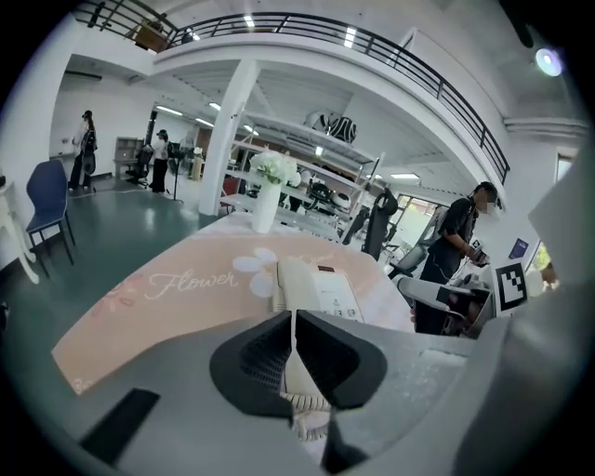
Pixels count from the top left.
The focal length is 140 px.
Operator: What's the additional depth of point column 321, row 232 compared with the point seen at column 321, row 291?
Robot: 1.79m
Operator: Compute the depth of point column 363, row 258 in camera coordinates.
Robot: 0.57m
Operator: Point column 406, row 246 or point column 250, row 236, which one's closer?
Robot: point column 250, row 236
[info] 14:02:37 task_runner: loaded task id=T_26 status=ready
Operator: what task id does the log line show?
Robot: the task id in the log line is T_26.
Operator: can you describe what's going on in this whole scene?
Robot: it's a wide fisheye view of a big indoor space with a green floor, white walls and a curved upper level with black railings. a gripper is at the front by a table with a pinkish cover and a vase of white flowers, and metal shelves stand behind it. a few people in caps are standing around, one on the right and others further back on the left.
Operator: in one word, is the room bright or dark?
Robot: bright
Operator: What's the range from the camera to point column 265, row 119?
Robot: 1.43m
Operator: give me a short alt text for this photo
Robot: fisheye view from a gripper over a table with a vase of white flowers in a large workspace.
